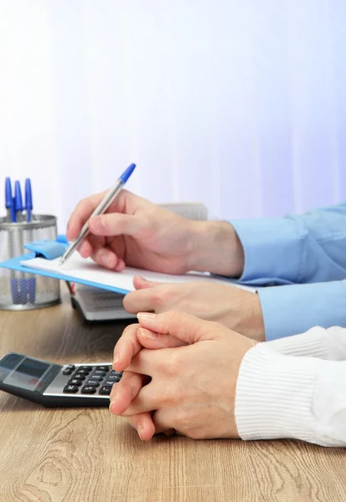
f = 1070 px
### Any idea how wide the blue shirt cuff at pixel <271, 250> is (cm)?
8.9 centimetres

### Depth to the blue shirt cuff at pixel <271, 250>, please. I need it in cm.
136.4 centimetres

